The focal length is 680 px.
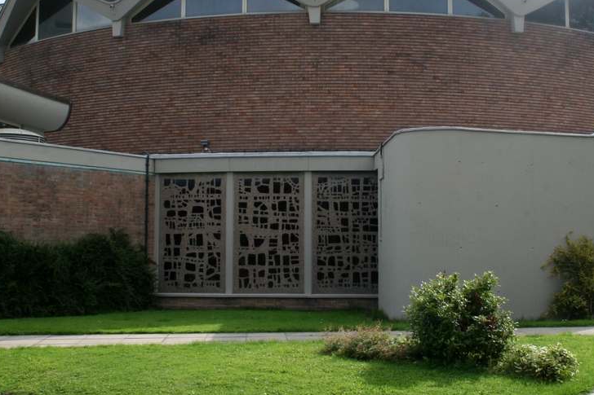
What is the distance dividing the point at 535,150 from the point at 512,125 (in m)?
5.51

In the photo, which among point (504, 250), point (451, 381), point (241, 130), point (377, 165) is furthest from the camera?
point (241, 130)

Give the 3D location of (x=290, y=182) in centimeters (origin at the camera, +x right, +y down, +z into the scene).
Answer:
(-13, -32, 1486)

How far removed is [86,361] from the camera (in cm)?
817

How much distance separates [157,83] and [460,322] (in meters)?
12.2

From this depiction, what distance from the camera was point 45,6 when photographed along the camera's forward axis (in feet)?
65.8

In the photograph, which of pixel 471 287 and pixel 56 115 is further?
pixel 56 115

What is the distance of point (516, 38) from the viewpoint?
17.4 metres

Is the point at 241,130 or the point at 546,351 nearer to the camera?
the point at 546,351

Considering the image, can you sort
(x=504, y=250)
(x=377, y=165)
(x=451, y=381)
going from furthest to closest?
1. (x=377, y=165)
2. (x=504, y=250)
3. (x=451, y=381)

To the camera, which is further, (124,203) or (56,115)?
(56,115)

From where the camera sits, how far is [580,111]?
17546 millimetres

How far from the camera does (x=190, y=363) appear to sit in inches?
308

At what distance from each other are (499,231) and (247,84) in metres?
8.05

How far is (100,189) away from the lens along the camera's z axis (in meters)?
14.7

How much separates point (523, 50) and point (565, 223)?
721cm

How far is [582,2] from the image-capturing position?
18.4 m

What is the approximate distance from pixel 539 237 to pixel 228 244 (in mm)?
6573

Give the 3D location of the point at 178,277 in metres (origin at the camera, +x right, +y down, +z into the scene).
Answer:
(-2.63, 1.77, 15.23)

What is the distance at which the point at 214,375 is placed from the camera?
7.15 metres

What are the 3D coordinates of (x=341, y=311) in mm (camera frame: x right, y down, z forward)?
(929, 2376, 14211)

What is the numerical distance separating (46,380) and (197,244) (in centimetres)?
792

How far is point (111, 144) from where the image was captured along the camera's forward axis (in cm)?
1780
